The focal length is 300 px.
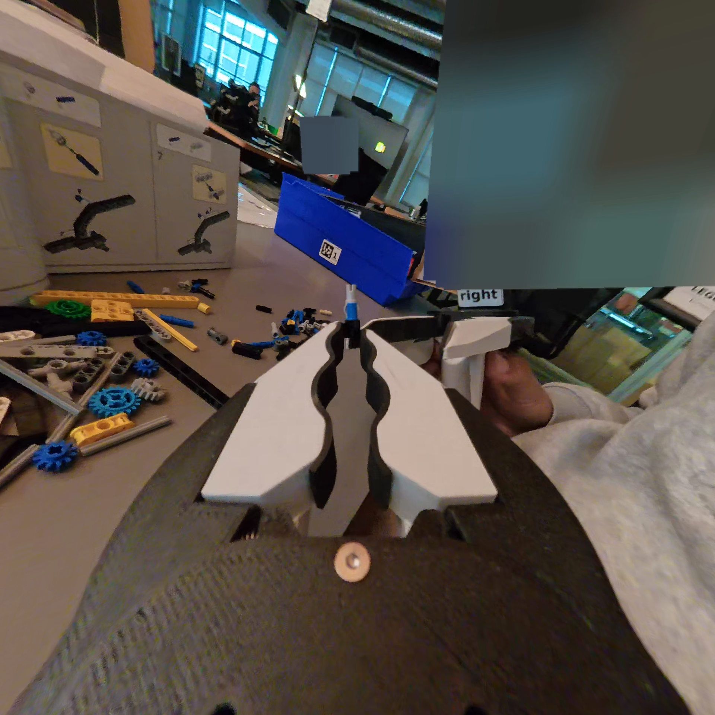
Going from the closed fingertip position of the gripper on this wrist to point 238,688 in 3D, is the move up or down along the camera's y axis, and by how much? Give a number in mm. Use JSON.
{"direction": "down", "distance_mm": 57}

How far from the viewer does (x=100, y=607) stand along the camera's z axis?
1.89 inches

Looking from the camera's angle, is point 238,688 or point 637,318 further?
point 637,318

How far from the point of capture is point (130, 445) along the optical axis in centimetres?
15.3

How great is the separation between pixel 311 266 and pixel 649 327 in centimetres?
496.6

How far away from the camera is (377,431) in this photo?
0.080 m

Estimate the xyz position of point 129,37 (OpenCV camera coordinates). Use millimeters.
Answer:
(-266, -373, 349)

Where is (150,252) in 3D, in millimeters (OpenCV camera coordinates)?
(-192, -97, 278)

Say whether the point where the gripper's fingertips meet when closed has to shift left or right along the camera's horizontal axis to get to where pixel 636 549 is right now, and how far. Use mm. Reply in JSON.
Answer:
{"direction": "right", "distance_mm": 133}

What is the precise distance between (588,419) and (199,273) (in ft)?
1.281

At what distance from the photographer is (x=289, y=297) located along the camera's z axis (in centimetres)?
37.6

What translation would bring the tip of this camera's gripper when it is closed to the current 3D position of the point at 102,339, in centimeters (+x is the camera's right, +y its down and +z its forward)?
(-16.1, 0.3, 3.7)

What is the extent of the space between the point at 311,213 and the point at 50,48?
358 mm

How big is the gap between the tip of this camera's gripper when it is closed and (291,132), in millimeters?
3865

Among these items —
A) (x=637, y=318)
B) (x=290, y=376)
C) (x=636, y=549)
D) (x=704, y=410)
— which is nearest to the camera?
(x=290, y=376)

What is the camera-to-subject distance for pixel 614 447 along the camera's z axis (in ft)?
0.660

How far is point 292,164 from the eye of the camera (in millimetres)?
2376

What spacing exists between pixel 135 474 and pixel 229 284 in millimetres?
241

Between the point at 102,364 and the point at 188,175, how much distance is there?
0.208 metres

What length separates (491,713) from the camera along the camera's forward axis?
3.7 centimetres

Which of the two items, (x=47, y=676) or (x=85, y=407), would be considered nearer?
(x=47, y=676)

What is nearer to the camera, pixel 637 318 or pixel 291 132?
pixel 291 132

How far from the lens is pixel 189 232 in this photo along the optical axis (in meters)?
0.305

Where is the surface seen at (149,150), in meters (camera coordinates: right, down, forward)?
(-0.172, -0.172, 0.249)

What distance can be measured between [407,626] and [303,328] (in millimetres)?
291

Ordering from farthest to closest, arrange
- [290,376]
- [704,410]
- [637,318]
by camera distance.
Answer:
[637,318] → [704,410] → [290,376]

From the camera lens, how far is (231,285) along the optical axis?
33.6cm
